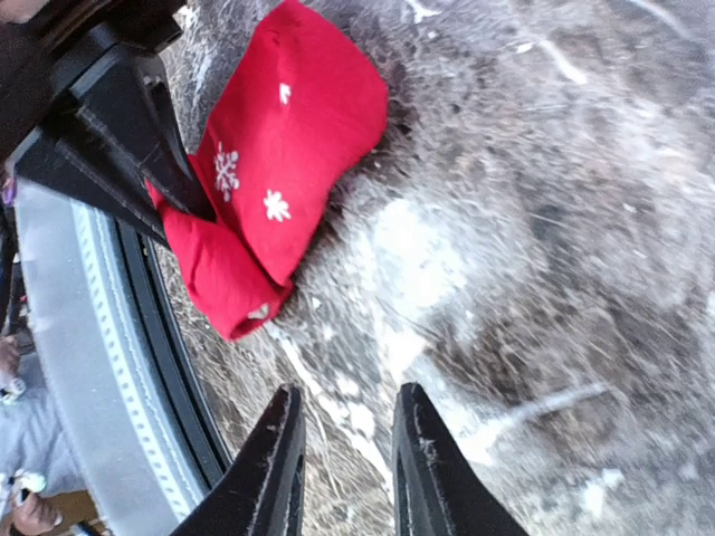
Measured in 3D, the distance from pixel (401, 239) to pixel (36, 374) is 0.97 m.
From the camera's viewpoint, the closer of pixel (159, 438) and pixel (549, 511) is pixel (549, 511).
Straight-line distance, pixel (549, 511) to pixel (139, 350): 0.24 m.
